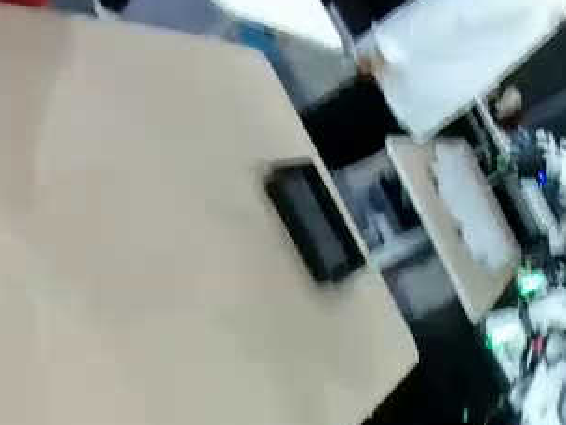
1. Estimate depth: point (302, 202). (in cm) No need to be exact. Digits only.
97
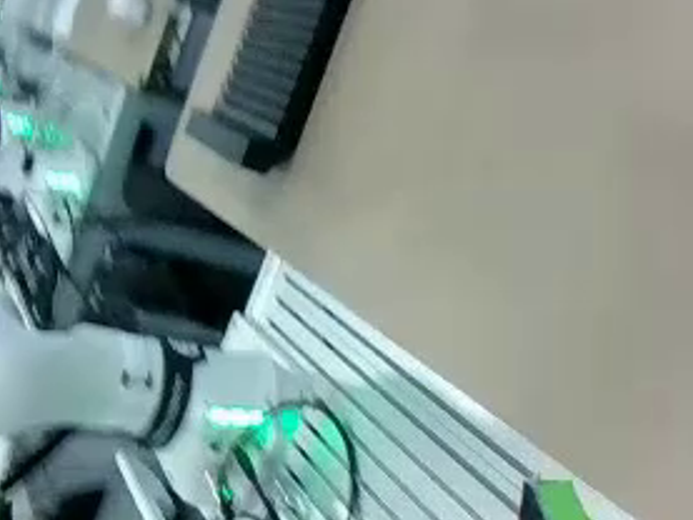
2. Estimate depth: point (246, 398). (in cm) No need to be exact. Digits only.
102
